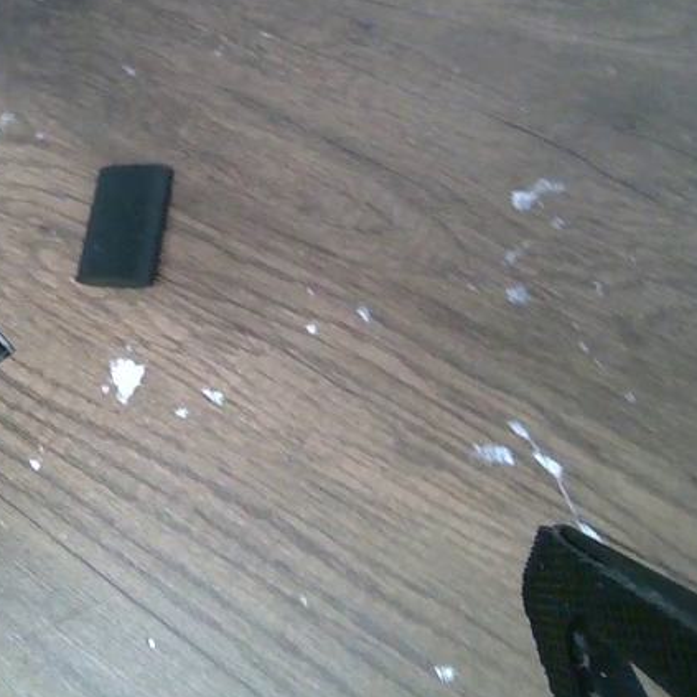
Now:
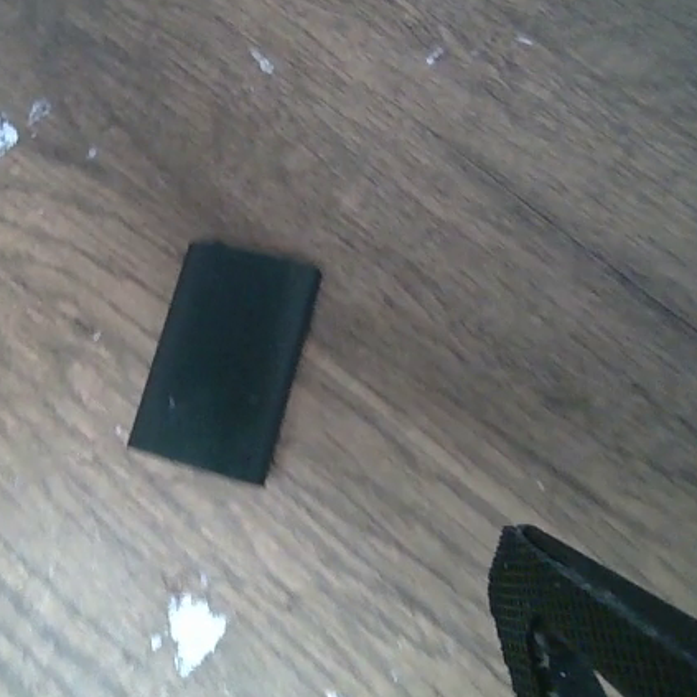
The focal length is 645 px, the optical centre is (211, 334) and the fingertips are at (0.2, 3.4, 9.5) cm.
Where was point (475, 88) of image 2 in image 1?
[242, 63]
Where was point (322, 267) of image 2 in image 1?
[173, 168]
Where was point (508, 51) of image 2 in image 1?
[257, 41]
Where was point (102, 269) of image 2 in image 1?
[52, 195]
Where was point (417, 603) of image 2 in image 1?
[246, 330]
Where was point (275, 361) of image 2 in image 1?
[151, 217]
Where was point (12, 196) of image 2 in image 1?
out of view
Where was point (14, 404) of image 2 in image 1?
[8, 280]
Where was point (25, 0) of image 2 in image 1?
out of view
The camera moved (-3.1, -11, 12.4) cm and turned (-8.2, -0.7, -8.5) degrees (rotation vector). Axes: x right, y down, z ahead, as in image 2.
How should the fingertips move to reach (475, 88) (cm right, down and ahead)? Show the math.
Same point in image 1: (242, 63)
Lens distortion: small
Without the rotation = (242, 63) rotated by (8.2, 0.7, 8.5) degrees = (302, -44)
Shift in x = 302 − 475 = -173 px
Pixels from centre = 302 − 211 = 91 px
Depth = (focal length × move right − pixels from centre × move ahead) / shift = (645 × (-3.1) − 91 × 12.4) / (-173) = (-1999.5 − 1128.4) / (-173) = -3127.9 / (-173) = 18.1 cm
Right of the camera = (x − centre x) × depth / focal length = (475 − 211) × 18.1 / 645 = 7.4 cm
Down from the camera = (y − centre y) × depth / focal length = (88 − 334) × 18.1 / 645 = -6.9 cm
From the fingertips = (right, down, depth) − fingertips = (7.4, -6.9, 18.1) − (0.2, 3.4, 9.5) = (7.2, -10.3, 8.6) cm
Would the fingertips close on that exact spot? no
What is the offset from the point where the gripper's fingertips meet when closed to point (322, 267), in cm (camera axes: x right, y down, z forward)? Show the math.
Same point in image 1: (173, 168)
Lens distortion: small
Without the rotation = (173, 168) rotated by (8.2, 0.7, 8.5) degrees = (212, 62)
Shift in y = 62 − 267 = -205 px
Pixels from centre = 62 − 334 = -272 px
Depth = (focal length × move down − pixels from centre × move ahead) / shift = (645 × (-11) − (-272) × 12.4) / (-205) = (-7095 − (-3372.8)) / (-205) = -3722.2 / (-205) = 18.2 cm
Right of the camera = (x − centre x) × depth / focal length = (322 − 211) × 18.2 / 645 = 3.1 cm
Down from the camera = (y − centre y) × depth / focal length = (267 − 334) × 18.2 / 645 = -1.9 cm
From the fingertips = (right, down, depth) − fingertips = (3.1, -1.9, 18.2) − (0.2, 3.4, 9.5) = (2.9, -5.3, 8.7) cm
Would the fingertips close on that exact spot? no
